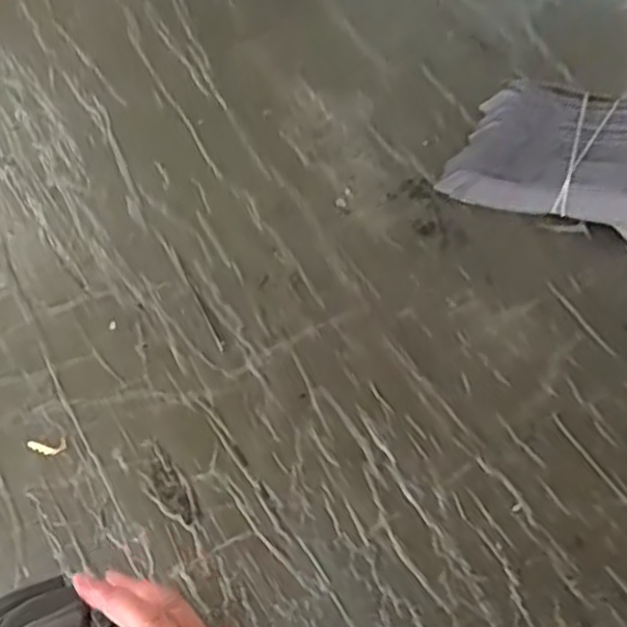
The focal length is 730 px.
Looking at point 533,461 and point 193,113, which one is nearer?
point 533,461

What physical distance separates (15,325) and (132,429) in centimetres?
13.0

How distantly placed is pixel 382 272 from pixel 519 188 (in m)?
0.119

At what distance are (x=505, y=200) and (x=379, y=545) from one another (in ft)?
0.993

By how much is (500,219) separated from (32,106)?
41.2 centimetres

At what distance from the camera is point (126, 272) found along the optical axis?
0.577 metres

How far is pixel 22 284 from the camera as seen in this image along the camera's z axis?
55.9 cm

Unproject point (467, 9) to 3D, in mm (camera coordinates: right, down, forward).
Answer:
(131, -266, 781)

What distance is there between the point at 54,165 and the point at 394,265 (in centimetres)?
29.8

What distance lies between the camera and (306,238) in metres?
0.616

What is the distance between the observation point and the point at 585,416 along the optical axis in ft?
1.754

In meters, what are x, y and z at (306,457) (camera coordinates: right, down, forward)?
(-0.005, 0.099, 0.497)

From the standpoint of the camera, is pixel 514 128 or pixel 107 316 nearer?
pixel 107 316

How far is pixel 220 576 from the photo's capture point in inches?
17.24

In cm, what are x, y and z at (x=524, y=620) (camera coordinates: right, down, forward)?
(12.8, 18.8, 44.4)

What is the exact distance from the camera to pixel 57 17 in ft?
2.451

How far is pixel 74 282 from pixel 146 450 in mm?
159

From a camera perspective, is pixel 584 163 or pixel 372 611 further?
pixel 584 163

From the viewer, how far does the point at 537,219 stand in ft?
2.090

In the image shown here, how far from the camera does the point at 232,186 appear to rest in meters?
0.641

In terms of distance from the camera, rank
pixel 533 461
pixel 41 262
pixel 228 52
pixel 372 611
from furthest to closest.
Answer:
pixel 228 52 > pixel 41 262 > pixel 533 461 > pixel 372 611

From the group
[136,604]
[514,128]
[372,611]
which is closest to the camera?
[136,604]

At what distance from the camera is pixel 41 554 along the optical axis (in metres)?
0.432
